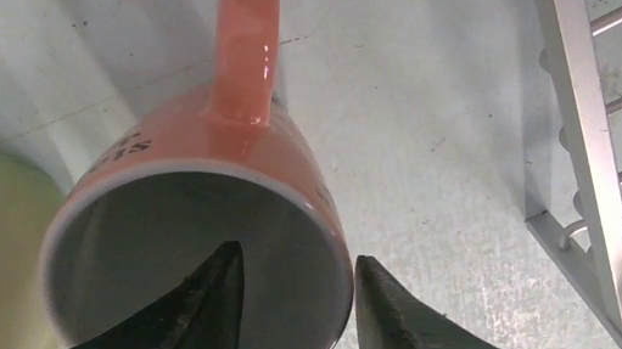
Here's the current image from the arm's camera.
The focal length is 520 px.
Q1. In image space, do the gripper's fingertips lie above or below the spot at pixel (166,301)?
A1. In the image, the gripper's fingertips are above the spot at pixel (166,301).

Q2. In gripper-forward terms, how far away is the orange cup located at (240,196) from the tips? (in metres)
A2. Around 0.043 m forward.

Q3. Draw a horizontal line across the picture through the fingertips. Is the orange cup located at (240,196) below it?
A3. No.

